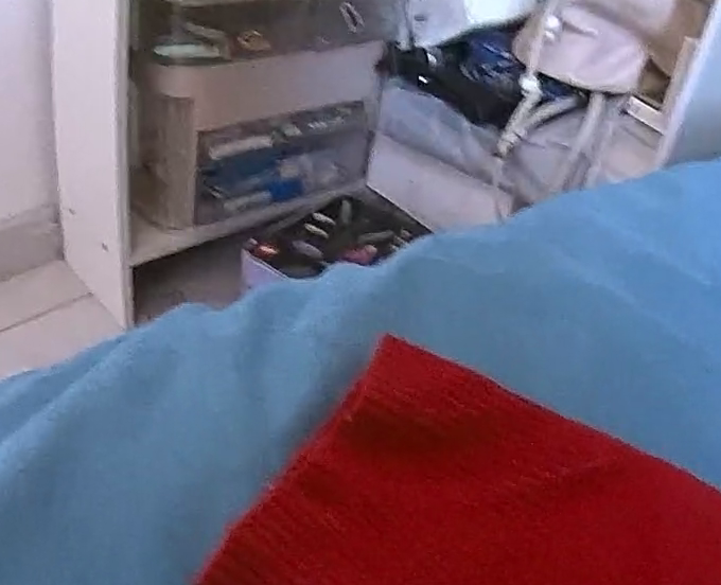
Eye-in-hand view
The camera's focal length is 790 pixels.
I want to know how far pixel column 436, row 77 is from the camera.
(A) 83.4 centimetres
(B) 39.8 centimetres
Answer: (A) 83.4 centimetres
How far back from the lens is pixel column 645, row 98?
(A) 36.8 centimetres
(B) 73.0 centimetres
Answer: (B) 73.0 centimetres
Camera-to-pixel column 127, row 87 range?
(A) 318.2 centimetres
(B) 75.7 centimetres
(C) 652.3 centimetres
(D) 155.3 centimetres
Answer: (B) 75.7 centimetres
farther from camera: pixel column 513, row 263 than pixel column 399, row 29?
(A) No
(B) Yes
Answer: (A) No
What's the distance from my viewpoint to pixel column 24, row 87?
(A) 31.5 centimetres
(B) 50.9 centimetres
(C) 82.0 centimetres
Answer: (C) 82.0 centimetres
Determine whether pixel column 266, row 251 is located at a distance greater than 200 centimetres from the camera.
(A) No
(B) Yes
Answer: (A) No
